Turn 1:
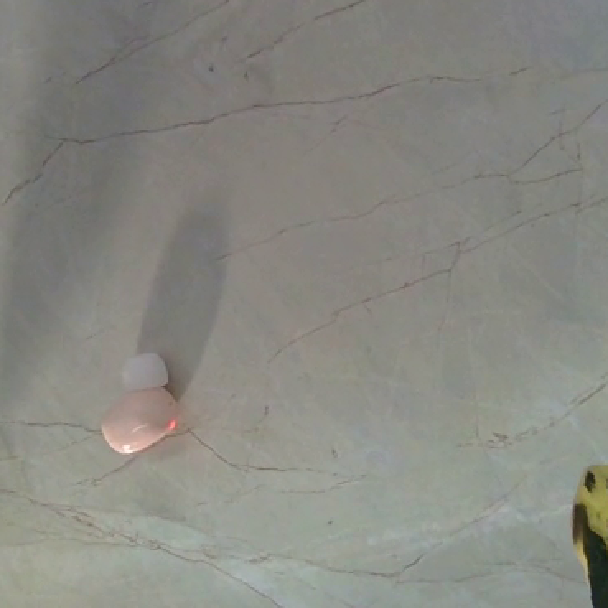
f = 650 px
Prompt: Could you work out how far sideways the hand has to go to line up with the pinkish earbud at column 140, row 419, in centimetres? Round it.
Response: Left 3 cm

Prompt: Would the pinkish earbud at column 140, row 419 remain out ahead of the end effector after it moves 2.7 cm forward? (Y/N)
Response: Y

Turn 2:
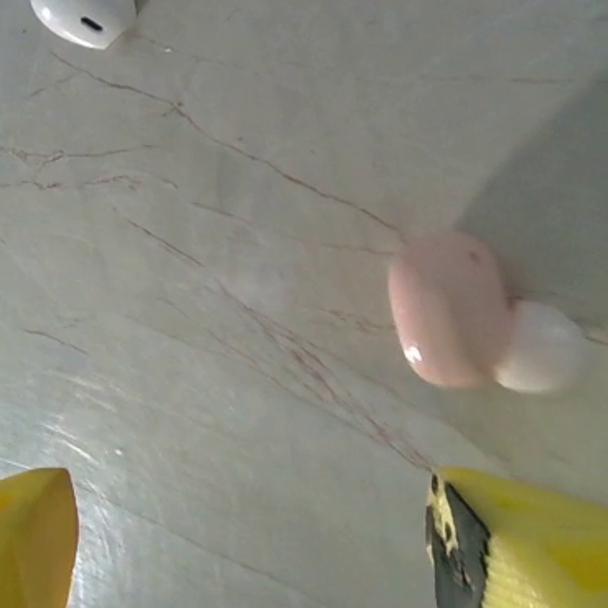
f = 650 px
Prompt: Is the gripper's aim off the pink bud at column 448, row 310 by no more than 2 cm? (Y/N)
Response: N

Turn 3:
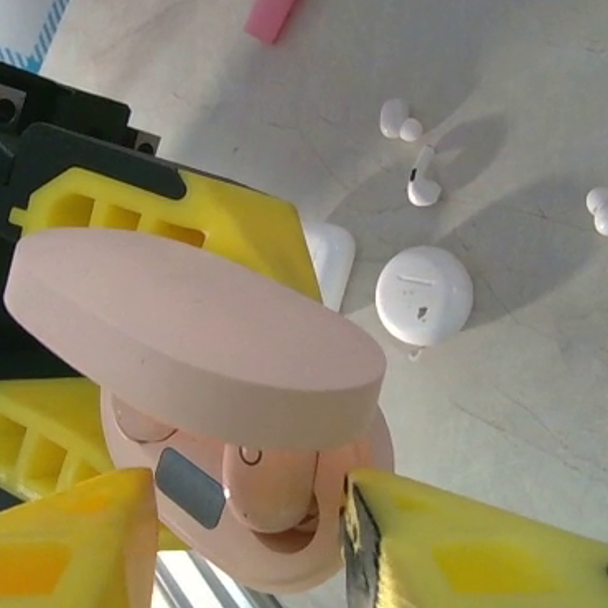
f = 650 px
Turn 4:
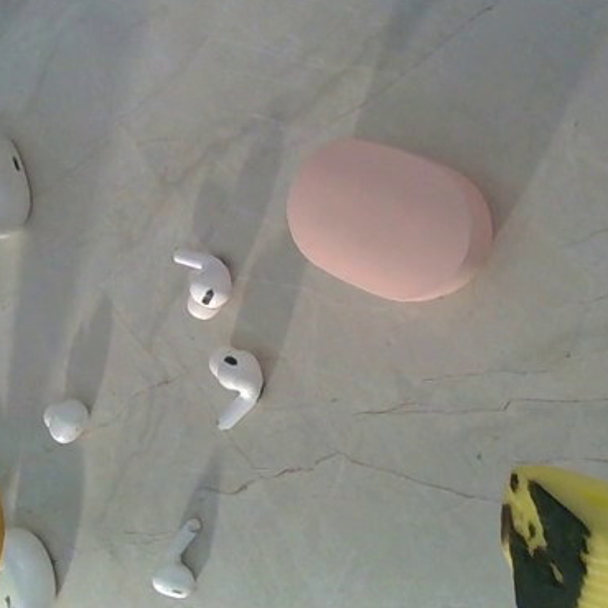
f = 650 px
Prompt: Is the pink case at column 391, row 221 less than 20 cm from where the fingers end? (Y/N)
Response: Y

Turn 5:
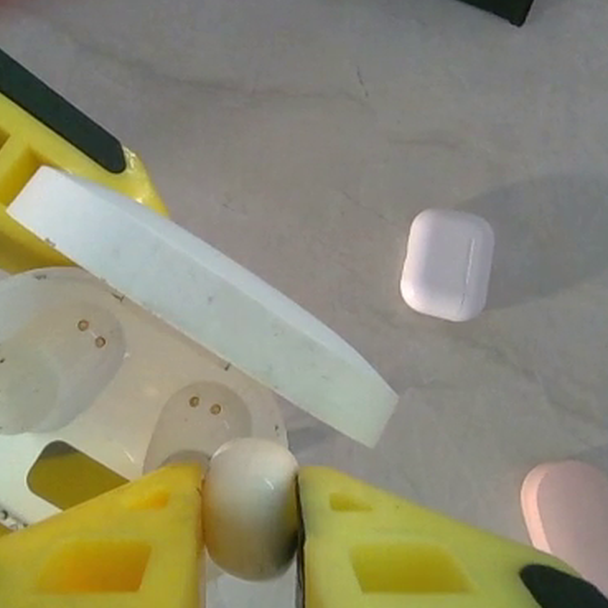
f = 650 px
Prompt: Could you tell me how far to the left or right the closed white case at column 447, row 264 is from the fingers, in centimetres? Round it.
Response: Right 11 cm

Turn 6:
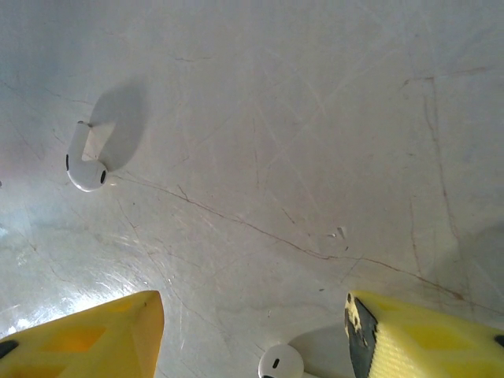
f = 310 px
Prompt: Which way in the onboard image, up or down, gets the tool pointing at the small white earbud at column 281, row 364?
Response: Down

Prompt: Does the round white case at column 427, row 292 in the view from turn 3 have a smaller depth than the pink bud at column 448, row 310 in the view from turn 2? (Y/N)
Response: N

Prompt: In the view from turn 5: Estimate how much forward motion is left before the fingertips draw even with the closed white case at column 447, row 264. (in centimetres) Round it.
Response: ~23 cm

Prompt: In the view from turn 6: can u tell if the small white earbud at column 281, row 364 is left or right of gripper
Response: Right

